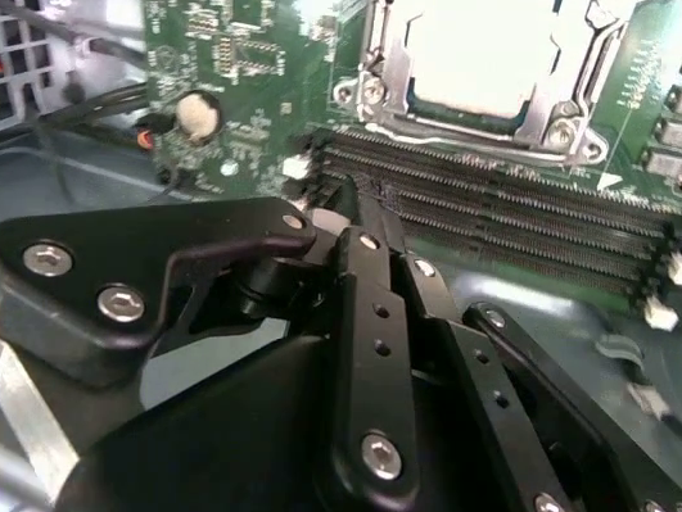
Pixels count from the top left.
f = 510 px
Query: So which is further, the spot at x=457, y=109 or the spot at x=401, y=347?
Result: spot at x=457, y=109
Query: Is the spot at x=294, y=155 further back in the scene than the spot at x=82, y=191? Write 1 for yes and 0 for no.
Result: 0
Query: Distance to the spot at x=82, y=118 exceeds distance to the spot at x=346, y=3 by how much (metres)? Digits only.
Result: 0.08
Query: What's the distance from my viewpoint to the spot at x=597, y=107 (metres)? Digits only.
Result: 0.17
Query: how far away is the spot at x=401, y=347 from the spot at x=294, y=155
Measure in metres. Digits only.
Result: 0.13
Query: how far is it the spot at x=457, y=109 to the spot at x=82, y=118
Measure in metres. Digits only.
Result: 0.20
